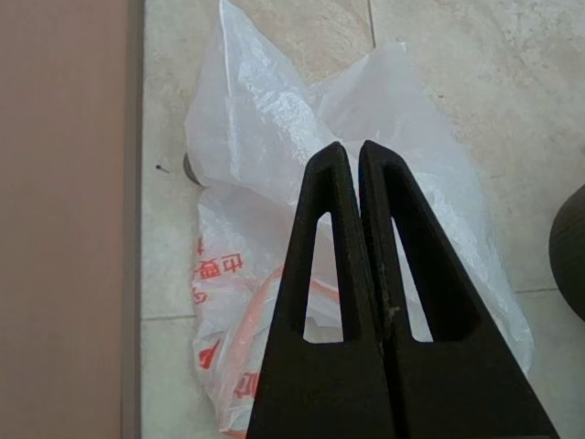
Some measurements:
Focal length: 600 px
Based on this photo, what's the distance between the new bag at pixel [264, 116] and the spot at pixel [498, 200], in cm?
Straight line: 32.7cm.

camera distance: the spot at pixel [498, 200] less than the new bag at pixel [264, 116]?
No.

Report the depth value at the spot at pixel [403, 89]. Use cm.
70.4cm.

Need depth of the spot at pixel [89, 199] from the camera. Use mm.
Roughly 532mm.

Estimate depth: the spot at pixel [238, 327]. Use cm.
I'd say 58.7cm.

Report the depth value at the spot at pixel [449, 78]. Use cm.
Depth: 76.3cm.

